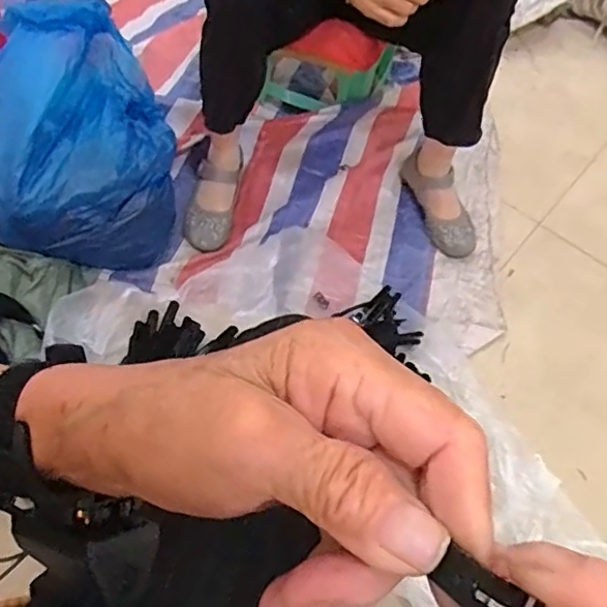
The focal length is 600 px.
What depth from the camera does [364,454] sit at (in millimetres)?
159

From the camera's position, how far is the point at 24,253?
0.971 metres

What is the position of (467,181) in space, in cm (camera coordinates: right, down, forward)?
(33.5, -25.1, 128.1)

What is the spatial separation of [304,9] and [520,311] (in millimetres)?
640

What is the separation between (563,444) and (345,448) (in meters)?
0.975

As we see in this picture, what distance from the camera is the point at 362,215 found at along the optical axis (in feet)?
3.858

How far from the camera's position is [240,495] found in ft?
0.502

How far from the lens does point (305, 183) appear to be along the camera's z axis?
3.973 ft

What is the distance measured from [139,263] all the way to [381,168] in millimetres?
535

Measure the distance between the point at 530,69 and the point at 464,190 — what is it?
0.438 m

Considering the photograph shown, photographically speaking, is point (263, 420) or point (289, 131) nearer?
point (263, 420)

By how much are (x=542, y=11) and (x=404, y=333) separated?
1.007 m

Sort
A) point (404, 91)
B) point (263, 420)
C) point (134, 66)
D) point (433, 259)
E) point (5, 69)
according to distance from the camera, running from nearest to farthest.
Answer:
1. point (263, 420)
2. point (5, 69)
3. point (134, 66)
4. point (433, 259)
5. point (404, 91)

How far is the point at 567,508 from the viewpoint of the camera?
94.6 cm

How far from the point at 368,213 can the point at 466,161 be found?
0.277m

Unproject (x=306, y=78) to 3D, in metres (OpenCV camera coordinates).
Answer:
(0.005, -0.517, 1.388)

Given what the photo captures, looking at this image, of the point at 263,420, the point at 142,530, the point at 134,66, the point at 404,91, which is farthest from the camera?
the point at 404,91

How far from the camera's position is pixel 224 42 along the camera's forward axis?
0.879 m

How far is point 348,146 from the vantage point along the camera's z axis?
4.197ft

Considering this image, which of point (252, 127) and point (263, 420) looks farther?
point (252, 127)

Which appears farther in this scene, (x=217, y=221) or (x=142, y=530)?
(x=217, y=221)

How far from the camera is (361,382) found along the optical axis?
0.159 m

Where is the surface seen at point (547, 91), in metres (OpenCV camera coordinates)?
(0.559, -0.490, 1.462)
